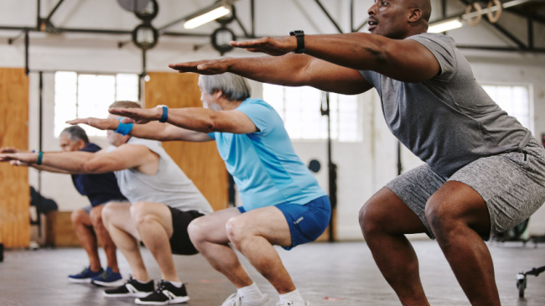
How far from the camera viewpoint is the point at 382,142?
12293 millimetres

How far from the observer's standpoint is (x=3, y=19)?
10.7m

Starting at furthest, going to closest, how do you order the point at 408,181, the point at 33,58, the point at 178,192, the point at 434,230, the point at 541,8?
the point at 541,8, the point at 33,58, the point at 178,192, the point at 408,181, the point at 434,230

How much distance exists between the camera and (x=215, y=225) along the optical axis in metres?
3.24

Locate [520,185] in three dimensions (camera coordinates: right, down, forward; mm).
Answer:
(751, 99, 2141)

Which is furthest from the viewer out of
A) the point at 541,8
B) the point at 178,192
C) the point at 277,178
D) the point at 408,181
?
the point at 541,8

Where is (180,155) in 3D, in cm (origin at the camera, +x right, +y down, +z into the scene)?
(-132, 4, 1013)

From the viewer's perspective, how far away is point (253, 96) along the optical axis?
38.2ft

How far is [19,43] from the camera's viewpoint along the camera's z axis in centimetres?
1076

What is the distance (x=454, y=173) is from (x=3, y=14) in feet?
32.5

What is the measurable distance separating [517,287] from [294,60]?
107 inches

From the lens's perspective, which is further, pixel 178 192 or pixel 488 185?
pixel 178 192

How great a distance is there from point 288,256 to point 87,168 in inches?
187

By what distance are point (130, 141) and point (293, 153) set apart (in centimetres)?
122

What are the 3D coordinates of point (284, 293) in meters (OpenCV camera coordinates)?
(0.05, 0.60, 3.01)

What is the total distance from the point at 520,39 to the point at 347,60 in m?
13.0

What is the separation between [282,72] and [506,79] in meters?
12.2

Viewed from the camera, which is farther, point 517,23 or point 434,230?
point 517,23

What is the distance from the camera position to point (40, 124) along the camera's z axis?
10186 millimetres

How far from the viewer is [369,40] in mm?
1819

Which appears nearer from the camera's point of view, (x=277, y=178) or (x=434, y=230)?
(x=434, y=230)

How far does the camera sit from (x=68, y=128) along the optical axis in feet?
16.8

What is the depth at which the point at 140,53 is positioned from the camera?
11.4 meters
